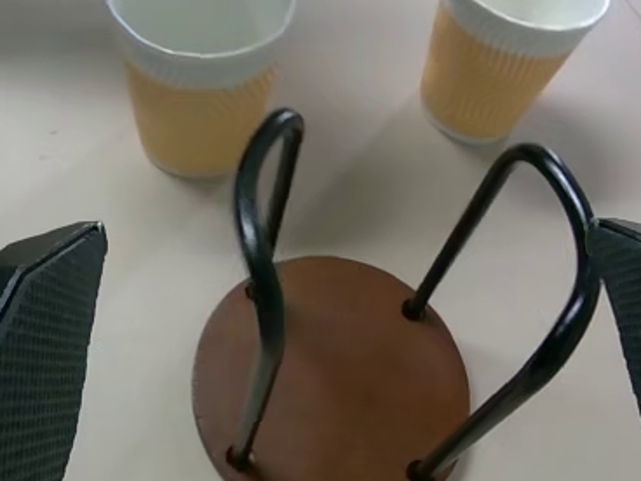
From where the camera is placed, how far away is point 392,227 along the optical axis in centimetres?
31.8

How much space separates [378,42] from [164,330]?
20.4 centimetres

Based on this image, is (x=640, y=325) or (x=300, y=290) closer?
(x=640, y=325)

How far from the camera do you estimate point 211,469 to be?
25.0cm

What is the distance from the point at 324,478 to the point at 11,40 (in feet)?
0.857

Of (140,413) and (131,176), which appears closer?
(140,413)

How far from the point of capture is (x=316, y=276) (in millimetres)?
286

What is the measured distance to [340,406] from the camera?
0.854ft

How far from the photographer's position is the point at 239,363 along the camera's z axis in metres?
0.262

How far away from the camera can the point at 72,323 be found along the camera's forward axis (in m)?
0.088

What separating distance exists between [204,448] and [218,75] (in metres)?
0.135

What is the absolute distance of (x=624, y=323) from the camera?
0.327 ft

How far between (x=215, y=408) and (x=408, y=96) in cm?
19.4

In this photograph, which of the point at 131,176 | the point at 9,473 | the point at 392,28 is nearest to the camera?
the point at 9,473

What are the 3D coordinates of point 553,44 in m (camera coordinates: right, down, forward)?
(0.098, -0.083, 0.290)

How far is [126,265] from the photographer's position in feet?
0.934

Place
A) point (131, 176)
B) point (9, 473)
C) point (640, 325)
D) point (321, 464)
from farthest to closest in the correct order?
point (131, 176)
point (321, 464)
point (640, 325)
point (9, 473)

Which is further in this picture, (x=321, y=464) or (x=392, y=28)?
(x=392, y=28)

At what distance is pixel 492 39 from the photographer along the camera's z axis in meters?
0.292

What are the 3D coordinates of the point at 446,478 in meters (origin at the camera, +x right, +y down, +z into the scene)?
(0.046, 0.086, 0.263)

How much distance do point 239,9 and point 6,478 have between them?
0.253 meters

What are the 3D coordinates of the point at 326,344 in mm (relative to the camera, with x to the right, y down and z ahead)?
(2, 40, 272)

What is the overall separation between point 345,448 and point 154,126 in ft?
0.481
